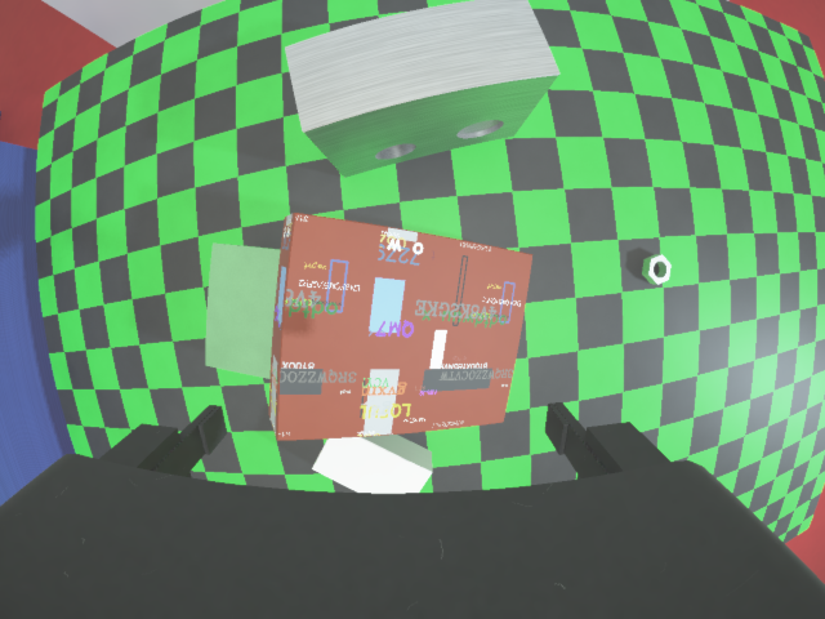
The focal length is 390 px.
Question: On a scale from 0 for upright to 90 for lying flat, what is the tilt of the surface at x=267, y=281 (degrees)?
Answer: 90°

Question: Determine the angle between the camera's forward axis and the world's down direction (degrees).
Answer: 7°

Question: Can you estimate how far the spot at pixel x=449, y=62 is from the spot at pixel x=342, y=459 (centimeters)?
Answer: 24 cm

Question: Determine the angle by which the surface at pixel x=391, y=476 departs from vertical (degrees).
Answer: 90°

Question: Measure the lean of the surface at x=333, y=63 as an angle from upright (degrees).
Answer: 90°

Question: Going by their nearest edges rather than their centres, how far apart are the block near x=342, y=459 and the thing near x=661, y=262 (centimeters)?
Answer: 20 cm

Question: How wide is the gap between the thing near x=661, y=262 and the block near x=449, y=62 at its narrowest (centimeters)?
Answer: 13 cm

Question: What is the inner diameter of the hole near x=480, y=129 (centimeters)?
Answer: 3 cm

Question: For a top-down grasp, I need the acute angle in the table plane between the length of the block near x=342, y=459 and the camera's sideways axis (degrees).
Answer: 29°

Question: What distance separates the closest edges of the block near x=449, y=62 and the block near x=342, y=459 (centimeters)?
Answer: 16 cm

